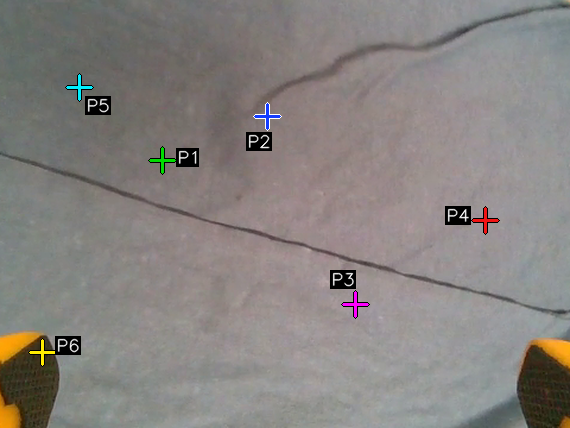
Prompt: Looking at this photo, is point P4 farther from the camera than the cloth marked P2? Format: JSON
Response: {"estimate": true}

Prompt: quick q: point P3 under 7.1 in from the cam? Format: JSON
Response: {"estimate": false}

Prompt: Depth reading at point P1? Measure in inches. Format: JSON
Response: {"estimate_in": 8.1}

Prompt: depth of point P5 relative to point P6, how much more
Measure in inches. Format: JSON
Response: {"estimate_in": 3.9}

